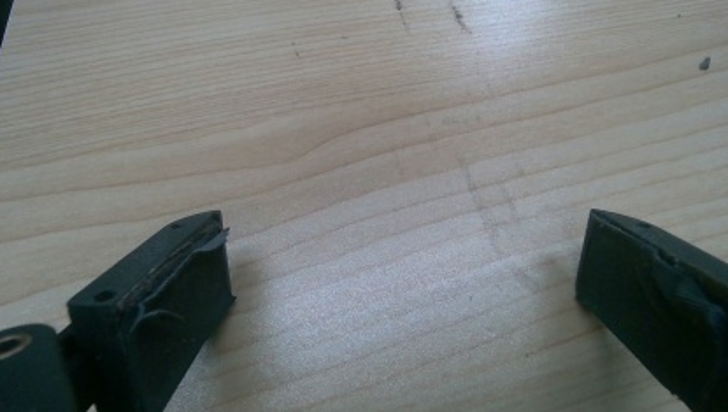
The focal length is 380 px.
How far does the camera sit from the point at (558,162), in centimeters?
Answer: 11.8 cm.
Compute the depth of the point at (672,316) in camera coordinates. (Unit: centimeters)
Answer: 6.5 cm.
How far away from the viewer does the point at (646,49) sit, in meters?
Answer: 0.140 m.
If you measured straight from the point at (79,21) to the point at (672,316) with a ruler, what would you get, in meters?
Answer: 0.206 m.
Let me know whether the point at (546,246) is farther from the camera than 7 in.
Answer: No.
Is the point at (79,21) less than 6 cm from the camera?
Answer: No.
